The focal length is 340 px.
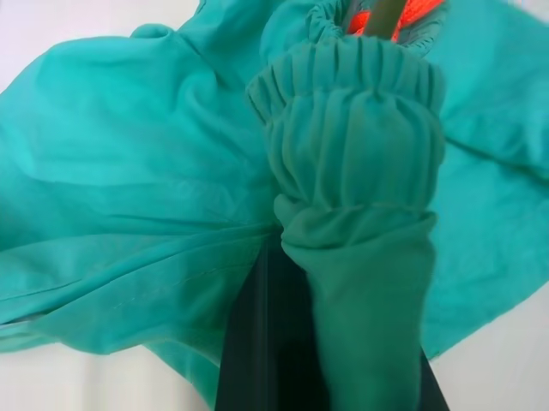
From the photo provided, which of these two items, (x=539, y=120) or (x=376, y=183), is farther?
(x=539, y=120)

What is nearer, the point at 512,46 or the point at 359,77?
the point at 359,77

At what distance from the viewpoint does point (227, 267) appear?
0.324ft

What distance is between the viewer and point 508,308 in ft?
0.43

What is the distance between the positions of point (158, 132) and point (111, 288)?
5.5cm

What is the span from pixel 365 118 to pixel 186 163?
2.75 inches

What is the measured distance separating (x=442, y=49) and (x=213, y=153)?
10.5 centimetres

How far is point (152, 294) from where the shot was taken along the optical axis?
0.313 ft

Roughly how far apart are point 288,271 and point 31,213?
0.336 ft

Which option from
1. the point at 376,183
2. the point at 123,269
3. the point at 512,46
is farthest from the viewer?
the point at 512,46

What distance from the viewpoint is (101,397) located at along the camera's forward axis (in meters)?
0.15

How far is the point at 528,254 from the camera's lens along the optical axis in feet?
0.42

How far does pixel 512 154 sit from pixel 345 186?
108mm

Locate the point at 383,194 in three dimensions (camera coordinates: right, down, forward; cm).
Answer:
(2.0, -0.2, 6.2)

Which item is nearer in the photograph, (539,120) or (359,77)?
(359,77)

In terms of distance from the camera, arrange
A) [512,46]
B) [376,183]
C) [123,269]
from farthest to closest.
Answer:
[512,46], [123,269], [376,183]

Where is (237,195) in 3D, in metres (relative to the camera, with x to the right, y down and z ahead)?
(-0.012, -0.004, 0.110)

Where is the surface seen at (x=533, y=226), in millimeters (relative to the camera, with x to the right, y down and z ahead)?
(101, 8, 130)

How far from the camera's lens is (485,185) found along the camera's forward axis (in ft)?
0.45

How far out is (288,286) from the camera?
2.66 inches

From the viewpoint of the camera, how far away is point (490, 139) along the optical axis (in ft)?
0.44

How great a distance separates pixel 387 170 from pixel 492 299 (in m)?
0.10

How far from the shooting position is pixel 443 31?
0.460 feet
